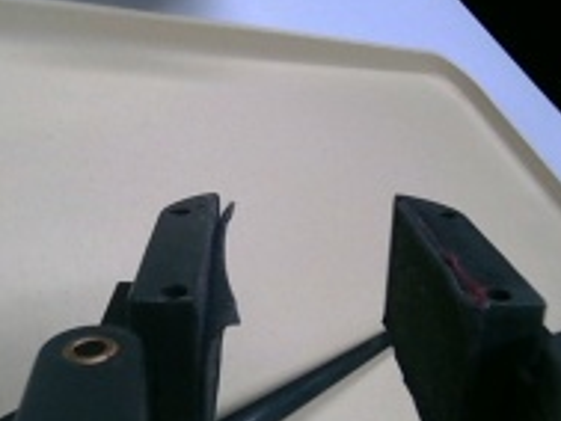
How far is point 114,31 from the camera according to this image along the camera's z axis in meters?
0.23

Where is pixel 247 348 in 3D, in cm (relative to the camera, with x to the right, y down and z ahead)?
(-1.0, 4.0, 18.5)

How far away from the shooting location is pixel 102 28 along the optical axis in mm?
225

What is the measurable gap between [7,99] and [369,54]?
218mm

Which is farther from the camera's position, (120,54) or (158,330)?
(120,54)

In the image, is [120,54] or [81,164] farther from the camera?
[120,54]

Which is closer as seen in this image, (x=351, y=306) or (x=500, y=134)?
(x=351, y=306)

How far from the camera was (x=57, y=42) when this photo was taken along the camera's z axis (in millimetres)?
213

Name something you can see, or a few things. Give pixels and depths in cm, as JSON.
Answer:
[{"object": "handle", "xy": [289, 401], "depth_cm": 17.9}]

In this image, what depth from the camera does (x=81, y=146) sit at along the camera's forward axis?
0.19 meters

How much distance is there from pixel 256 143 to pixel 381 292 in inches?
2.91

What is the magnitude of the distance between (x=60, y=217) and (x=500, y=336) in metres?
0.13

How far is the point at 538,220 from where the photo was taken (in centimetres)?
37.9

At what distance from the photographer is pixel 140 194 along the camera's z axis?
19.7 cm

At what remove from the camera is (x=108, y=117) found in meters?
0.21

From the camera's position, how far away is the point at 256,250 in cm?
21.4

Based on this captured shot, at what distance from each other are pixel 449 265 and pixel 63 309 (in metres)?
0.10

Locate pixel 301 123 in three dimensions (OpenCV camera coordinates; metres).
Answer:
(0.009, -0.038, 0.283)
